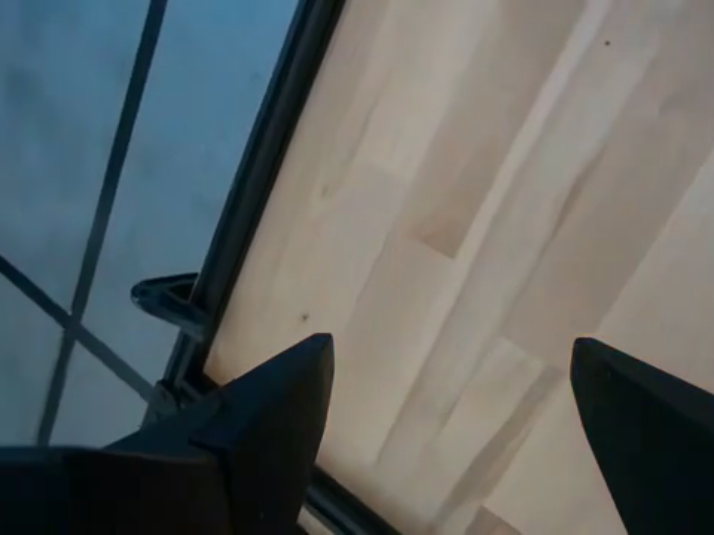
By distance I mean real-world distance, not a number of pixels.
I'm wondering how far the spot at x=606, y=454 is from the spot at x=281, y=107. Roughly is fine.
about 31 centimeters
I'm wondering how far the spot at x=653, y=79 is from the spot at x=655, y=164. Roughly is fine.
about 4 centimeters
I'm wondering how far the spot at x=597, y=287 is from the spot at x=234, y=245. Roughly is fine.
about 26 centimeters
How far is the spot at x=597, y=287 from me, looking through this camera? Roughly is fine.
about 26 centimeters
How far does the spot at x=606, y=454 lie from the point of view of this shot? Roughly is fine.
about 9 centimeters
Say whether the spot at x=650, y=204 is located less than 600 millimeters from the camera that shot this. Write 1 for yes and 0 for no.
1
